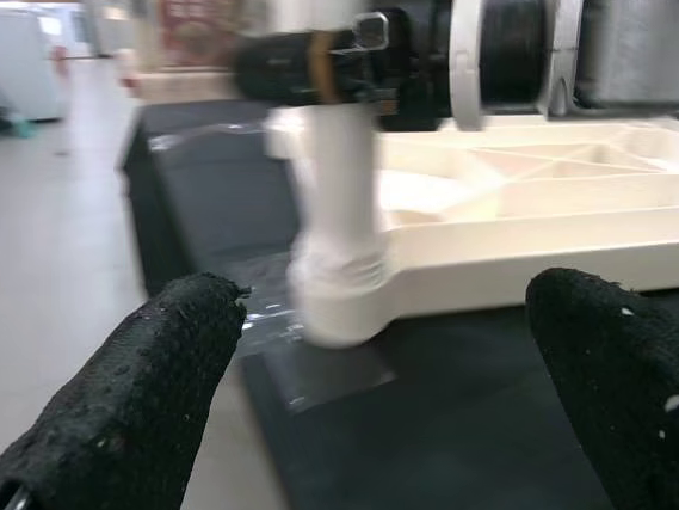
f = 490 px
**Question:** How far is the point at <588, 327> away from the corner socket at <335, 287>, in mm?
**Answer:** It's about 178 mm.

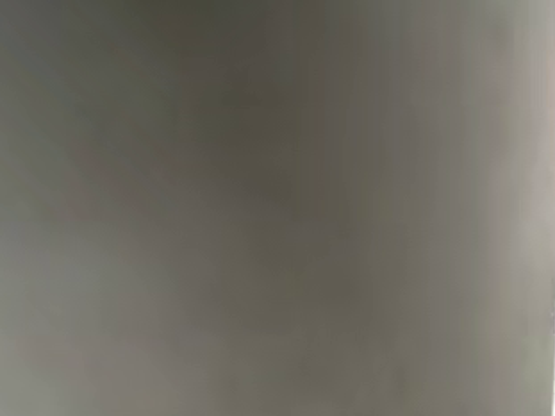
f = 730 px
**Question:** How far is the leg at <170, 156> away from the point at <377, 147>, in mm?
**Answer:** It's about 16 mm.

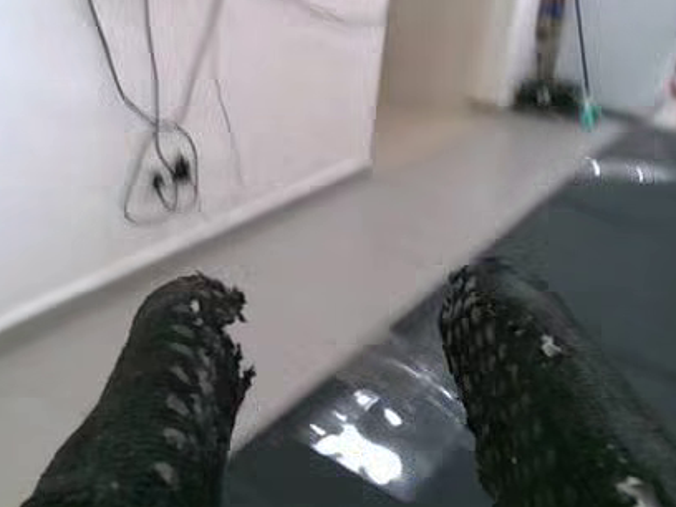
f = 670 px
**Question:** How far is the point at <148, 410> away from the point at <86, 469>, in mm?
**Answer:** It's about 8 mm.

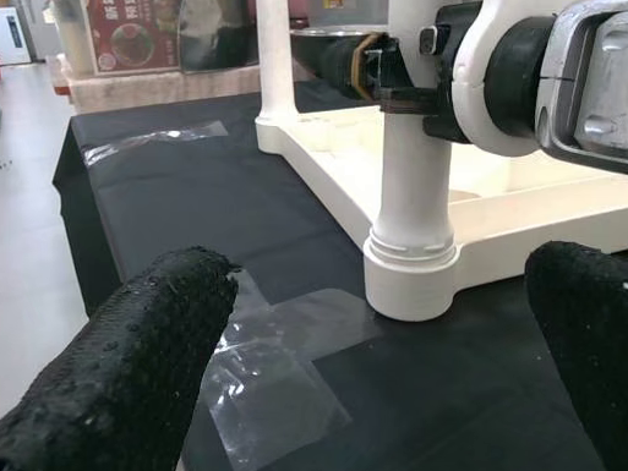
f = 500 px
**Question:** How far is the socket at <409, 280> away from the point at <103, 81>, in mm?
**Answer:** It's about 1004 mm.

